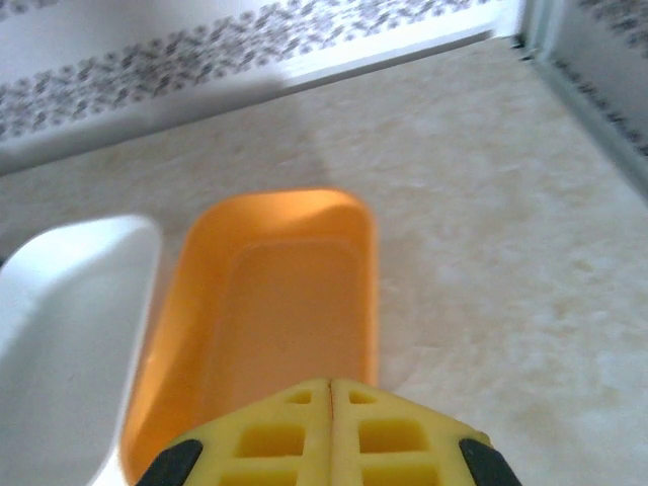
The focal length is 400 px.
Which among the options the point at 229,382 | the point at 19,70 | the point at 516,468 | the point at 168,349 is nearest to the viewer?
the point at 516,468

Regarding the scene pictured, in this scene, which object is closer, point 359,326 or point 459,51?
point 359,326

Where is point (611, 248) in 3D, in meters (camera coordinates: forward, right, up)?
(0.330, 0.240, -0.001)

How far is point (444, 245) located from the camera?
14.29 inches

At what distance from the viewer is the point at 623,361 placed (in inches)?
11.05

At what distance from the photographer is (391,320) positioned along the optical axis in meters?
0.333

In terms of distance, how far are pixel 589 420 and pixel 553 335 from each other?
0.061 metres

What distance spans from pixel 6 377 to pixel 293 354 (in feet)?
0.842

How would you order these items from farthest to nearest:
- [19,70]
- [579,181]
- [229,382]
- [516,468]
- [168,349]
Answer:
[19,70] → [579,181] → [229,382] → [168,349] → [516,468]

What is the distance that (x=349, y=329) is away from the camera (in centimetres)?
33.1

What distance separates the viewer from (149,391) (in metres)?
0.276

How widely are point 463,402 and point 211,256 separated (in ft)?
0.789

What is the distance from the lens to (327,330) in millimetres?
335

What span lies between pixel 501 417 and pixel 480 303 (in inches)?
3.49

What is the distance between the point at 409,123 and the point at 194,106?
304 mm

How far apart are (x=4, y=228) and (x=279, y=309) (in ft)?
1.324

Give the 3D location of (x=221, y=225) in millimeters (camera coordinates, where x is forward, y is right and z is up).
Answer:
(365, -94, 20)

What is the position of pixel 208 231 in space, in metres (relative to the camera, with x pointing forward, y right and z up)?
(0.356, -0.104, 0.014)

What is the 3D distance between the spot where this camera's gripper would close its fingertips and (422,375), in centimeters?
23.1

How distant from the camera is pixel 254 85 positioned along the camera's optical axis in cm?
55.2

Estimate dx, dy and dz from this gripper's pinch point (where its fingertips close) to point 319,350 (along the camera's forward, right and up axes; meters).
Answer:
(0.233, -0.005, -0.049)

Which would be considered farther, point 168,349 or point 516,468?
point 168,349

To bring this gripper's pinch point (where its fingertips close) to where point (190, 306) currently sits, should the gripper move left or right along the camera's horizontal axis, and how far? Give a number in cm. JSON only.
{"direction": "left", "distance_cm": 11.1}

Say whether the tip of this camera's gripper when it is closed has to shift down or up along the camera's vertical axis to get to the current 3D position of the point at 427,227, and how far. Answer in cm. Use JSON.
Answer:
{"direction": "up", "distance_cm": 5.4}

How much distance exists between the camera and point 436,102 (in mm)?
475

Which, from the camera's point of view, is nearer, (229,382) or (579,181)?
(229,382)

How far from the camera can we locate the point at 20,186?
54.6cm
